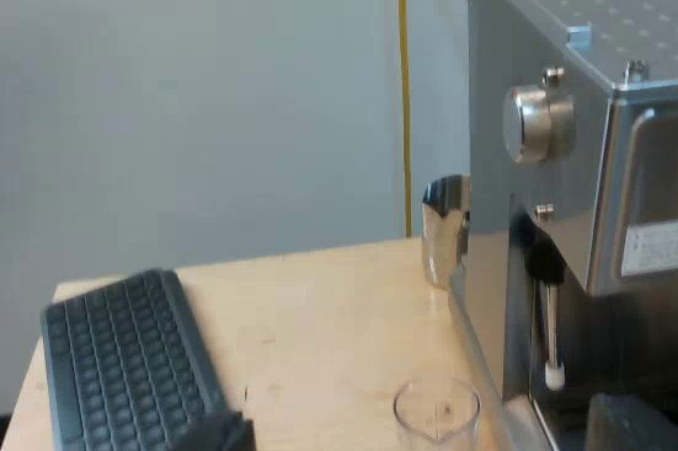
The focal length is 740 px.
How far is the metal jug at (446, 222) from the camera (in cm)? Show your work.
Actual span ≈ 10.9 cm
Endpoints: (446, 176), (446, 289)
Span in the image = 289 - 176 = 113 px
Depth = focal length · actual span / span in the image = 740 · 10.9 / 113 = 71.4 cm
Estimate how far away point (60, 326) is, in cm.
69.8
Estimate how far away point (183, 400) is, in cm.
60.0
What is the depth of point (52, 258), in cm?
106.8
